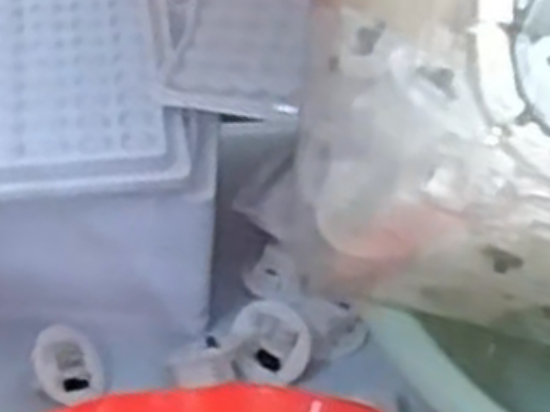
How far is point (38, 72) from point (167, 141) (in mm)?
65

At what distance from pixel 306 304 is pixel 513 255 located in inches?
7.07

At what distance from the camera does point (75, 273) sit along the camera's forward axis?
1.607 ft

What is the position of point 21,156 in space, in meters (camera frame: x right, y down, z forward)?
(-0.091, -0.018, 0.456)

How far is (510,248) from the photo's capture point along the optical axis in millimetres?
338

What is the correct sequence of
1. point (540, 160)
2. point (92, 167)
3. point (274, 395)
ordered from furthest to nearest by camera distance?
point (92, 167)
point (274, 395)
point (540, 160)

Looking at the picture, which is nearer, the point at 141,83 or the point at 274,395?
the point at 274,395

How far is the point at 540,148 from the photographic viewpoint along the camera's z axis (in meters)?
0.249

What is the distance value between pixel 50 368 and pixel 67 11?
0.145 metres

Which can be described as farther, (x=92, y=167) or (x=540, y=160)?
(x=92, y=167)

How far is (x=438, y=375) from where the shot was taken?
386 mm

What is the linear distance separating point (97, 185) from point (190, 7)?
10.2cm

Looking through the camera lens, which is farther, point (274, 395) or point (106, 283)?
point (106, 283)

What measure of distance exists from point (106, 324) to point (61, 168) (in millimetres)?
77

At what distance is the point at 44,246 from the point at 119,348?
52 mm

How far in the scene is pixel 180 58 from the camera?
19.50 inches

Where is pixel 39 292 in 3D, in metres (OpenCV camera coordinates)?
(-0.092, 0.034, 0.495)

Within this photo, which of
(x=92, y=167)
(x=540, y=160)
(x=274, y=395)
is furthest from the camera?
(x=92, y=167)

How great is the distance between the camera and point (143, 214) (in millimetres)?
471

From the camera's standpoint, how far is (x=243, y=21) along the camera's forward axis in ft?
1.709

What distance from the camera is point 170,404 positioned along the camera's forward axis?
0.401 metres

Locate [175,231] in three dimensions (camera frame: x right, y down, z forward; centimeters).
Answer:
(-3.7, 0.9, 47.6)

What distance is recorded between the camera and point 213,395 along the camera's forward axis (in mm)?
402
